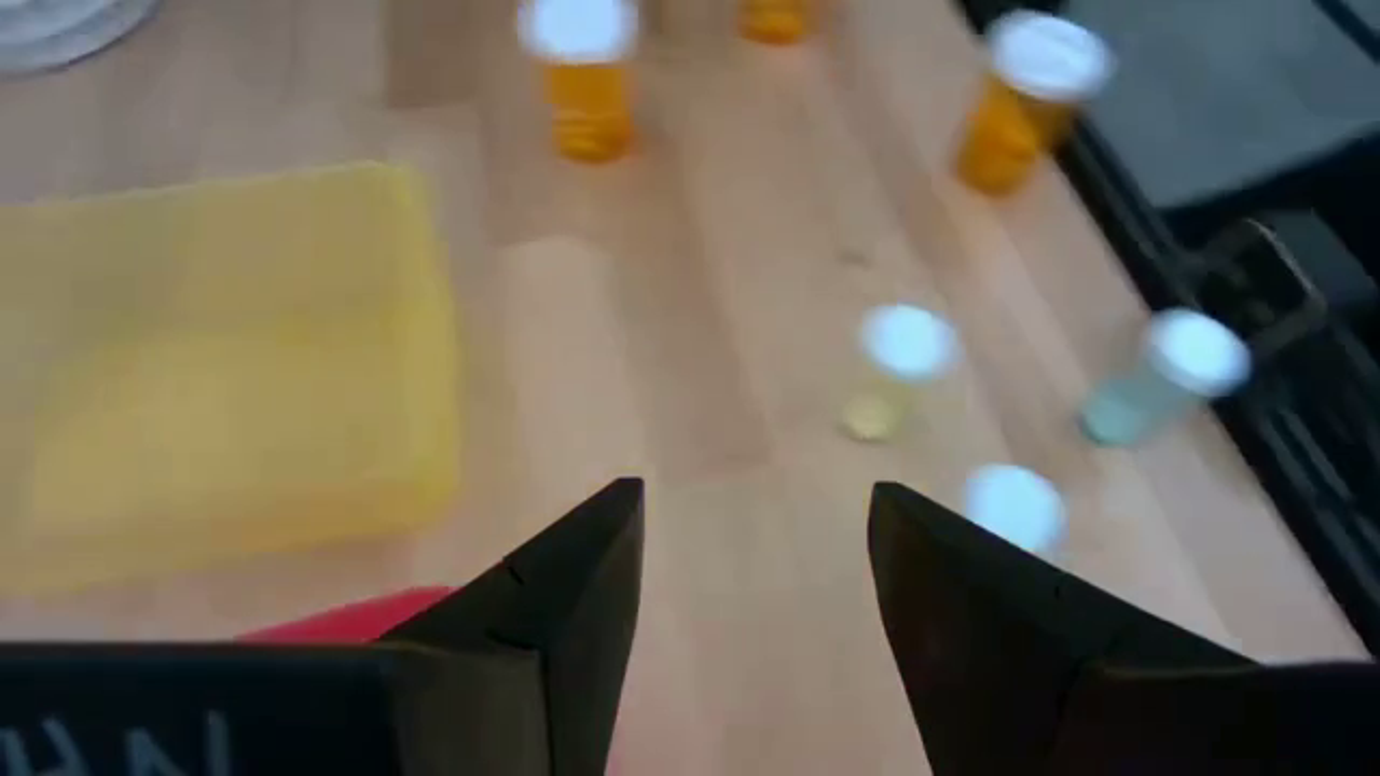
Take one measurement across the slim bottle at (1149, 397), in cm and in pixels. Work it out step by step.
Real size: about 6.5 cm
Endpoints: (1104, 443), (1221, 326)
Apparent size = sqrt((1221 - 1104)^2 + (443 - 326)^2) = 165 px
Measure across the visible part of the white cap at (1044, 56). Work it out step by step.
Real size: about 5.2 cm
Endpoints: (989, 35), (1105, 81)
Apparent size = sqrt((1105 - 989)^2 + (81 - 35)^2) = 125 px
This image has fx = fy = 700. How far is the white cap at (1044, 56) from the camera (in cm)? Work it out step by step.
Distance = focal length * real size / apparent size = 700 * 5.2 / 125 = 29.1 cm
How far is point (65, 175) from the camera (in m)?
0.336
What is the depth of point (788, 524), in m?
0.266
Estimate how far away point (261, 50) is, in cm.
38.1
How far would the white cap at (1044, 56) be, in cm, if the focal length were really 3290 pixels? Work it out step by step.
Distance = focal length * real size / apparent size = 3290 * 5.2 / 125 = 136.9 cm
